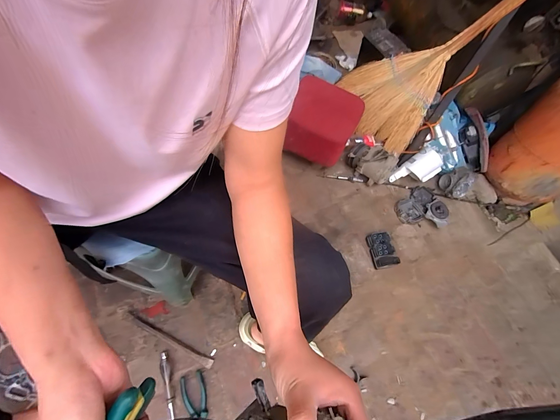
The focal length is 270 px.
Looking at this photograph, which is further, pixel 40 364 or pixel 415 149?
pixel 415 149

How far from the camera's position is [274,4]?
0.648 feet

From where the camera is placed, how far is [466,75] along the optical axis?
1.049 m

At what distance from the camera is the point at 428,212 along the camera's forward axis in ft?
3.454

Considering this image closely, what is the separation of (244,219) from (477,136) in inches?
46.28

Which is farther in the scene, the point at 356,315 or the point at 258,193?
the point at 356,315

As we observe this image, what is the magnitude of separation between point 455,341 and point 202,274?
82.8 centimetres

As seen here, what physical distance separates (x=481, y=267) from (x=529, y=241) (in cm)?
29.1

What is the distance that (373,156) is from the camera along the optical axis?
3.380 feet

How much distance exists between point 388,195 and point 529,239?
1.973 feet

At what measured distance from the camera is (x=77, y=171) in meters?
0.260

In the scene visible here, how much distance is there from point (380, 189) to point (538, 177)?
569 mm

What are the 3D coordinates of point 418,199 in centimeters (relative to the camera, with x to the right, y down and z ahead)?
(55.9, -4.1, 110.0)

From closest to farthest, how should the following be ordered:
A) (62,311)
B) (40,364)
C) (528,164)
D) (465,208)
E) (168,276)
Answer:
(40,364) < (62,311) < (168,276) < (528,164) < (465,208)

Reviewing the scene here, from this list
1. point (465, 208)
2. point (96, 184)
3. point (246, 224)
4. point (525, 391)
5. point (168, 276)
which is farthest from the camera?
point (465, 208)

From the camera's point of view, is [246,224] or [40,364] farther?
[246,224]

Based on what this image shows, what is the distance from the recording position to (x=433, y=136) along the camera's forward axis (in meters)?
1.139

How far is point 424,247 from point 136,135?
105.2 cm

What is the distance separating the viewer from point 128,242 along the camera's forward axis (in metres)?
0.526

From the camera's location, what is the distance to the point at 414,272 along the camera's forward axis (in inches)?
37.81

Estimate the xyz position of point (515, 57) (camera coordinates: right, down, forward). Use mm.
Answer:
(918, -593, 1058)

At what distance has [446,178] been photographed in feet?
3.718

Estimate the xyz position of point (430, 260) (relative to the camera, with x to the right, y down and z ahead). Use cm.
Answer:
(55.2, 18.7, 99.4)
